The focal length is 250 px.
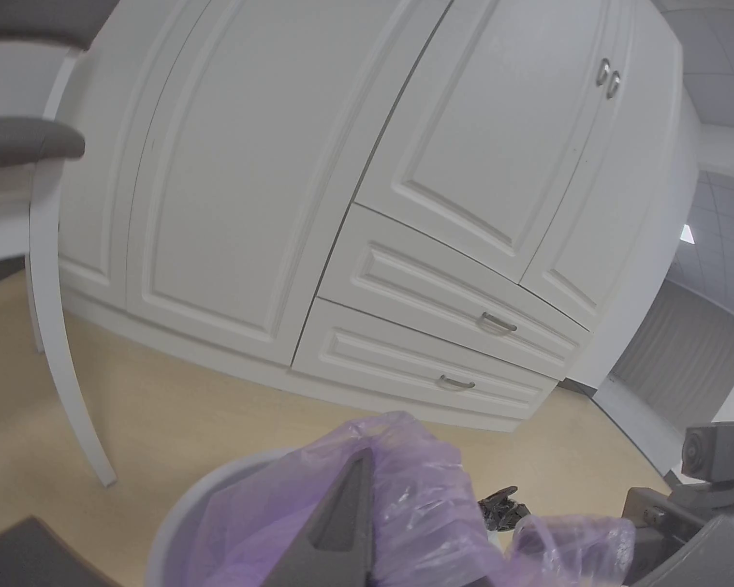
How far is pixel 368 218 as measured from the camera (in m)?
0.429

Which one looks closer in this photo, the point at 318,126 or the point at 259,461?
the point at 259,461

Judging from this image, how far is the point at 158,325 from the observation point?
45.8cm

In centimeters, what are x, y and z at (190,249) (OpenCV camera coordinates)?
(-32.6, -9.0, 41.1)

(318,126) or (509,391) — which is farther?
(509,391)

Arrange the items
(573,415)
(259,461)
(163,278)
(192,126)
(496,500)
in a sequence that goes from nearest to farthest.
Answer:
(259,461), (496,500), (192,126), (163,278), (573,415)

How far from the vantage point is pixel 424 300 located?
0.496 metres

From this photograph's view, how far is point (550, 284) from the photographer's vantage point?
0.522m

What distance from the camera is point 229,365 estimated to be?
1.685 feet

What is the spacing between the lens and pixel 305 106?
14.00 inches

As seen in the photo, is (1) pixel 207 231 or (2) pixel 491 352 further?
(2) pixel 491 352

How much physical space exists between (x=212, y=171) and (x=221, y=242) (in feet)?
0.410

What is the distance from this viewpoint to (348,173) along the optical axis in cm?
40.2

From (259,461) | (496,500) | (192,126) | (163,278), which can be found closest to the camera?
(259,461)

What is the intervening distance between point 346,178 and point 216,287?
1.024 feet

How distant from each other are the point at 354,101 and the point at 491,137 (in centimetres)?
25.1

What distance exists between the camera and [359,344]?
1.703 feet

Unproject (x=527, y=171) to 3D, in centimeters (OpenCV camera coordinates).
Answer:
(31.5, -25.3, 42.6)

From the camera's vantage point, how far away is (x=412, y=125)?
38.3cm

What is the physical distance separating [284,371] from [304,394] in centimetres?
8.4

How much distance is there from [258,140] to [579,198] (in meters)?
0.666

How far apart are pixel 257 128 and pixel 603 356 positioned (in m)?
2.399

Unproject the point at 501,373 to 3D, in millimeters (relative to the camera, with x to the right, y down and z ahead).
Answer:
(361, 206, 595)
